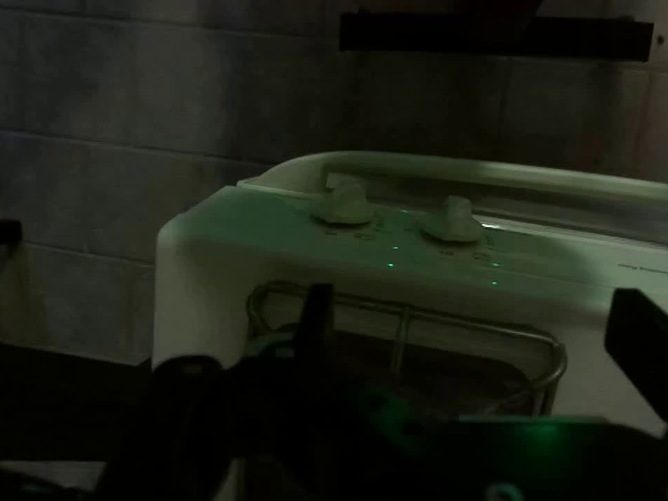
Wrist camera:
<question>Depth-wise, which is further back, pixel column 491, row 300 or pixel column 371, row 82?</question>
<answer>pixel column 371, row 82</answer>
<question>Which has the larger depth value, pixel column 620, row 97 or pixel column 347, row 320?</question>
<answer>pixel column 620, row 97</answer>
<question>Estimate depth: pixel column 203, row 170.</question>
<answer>1.335 m</answer>
